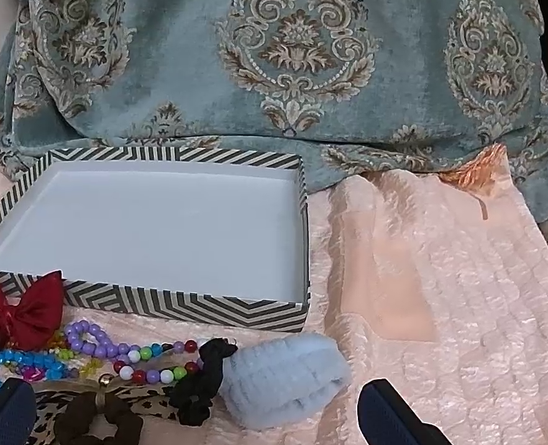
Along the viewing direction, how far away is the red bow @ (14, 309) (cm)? about 24.5cm
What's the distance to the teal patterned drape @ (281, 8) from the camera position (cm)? about 46.9cm
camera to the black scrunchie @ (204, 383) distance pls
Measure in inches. about 8.1in
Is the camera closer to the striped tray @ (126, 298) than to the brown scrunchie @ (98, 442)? nope
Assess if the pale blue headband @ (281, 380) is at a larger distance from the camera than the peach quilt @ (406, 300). nope
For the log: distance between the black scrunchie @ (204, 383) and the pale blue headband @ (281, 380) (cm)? about 4.7cm
